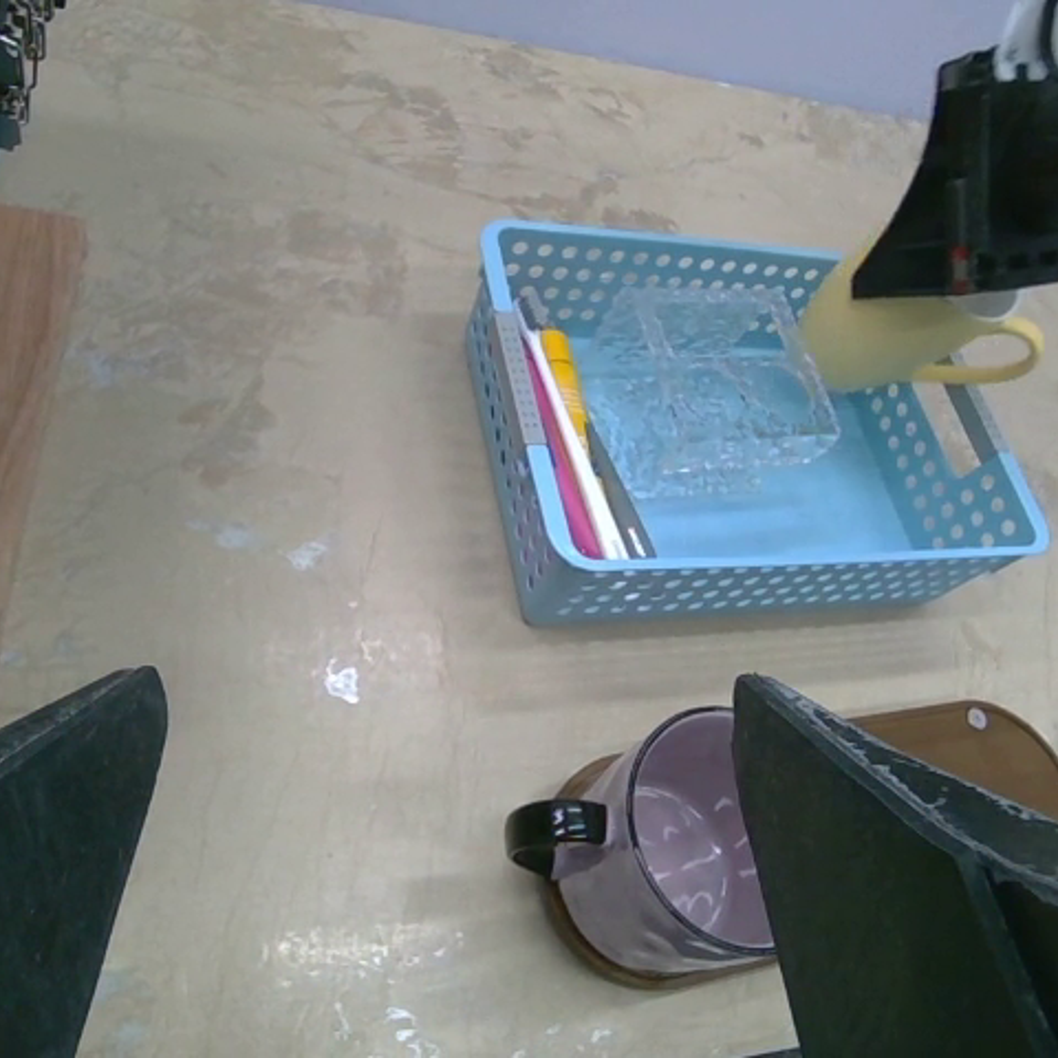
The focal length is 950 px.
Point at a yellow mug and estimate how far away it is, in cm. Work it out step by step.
Location: (880, 340)
Edge pixels: (800, 321), (1016, 309)
Size in pixels = sqrt((1016 - 800)^2 + (321 - 309)^2) = 216 px
True size: about 11.1 cm
Depth = focal length * true size / size in pixels = 950 * 11.1 / 216 = 48.8 cm
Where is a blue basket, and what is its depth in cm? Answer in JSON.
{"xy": [880, 512], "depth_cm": 60.1}
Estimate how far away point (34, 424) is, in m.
0.454
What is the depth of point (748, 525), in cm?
56.3
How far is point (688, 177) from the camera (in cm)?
71.8
